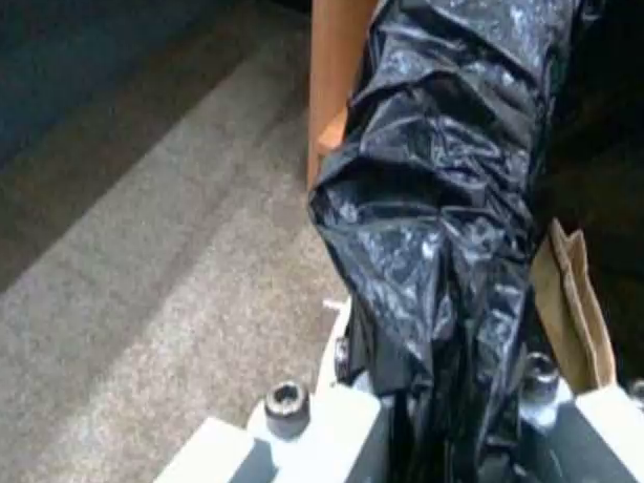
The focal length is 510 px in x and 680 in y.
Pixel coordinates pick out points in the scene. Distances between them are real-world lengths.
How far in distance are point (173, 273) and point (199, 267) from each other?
29 mm

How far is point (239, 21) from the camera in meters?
1.003

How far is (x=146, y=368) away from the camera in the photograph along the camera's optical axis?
21.33 inches

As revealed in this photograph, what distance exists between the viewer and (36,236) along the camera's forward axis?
648 mm

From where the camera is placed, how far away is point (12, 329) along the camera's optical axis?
1.859ft

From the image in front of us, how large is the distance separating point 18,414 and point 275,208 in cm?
32.5

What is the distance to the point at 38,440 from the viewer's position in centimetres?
49.5

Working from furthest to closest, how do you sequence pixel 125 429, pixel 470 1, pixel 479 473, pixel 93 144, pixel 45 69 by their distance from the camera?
pixel 93 144, pixel 125 429, pixel 45 69, pixel 470 1, pixel 479 473

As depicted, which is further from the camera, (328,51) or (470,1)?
(328,51)

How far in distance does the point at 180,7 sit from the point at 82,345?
0.286 metres

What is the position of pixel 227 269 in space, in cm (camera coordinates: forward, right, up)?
(62.5, -11.0, -2.5)

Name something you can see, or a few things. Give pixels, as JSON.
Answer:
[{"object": "black bag", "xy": [448, 145]}]

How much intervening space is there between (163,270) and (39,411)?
166 millimetres

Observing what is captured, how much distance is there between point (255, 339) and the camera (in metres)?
0.566

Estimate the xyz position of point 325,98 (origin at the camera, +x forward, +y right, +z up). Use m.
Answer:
(0.642, 0.006, 0.134)

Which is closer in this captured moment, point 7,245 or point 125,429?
point 125,429

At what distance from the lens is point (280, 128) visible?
0.800 metres

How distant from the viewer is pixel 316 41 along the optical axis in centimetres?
59.6
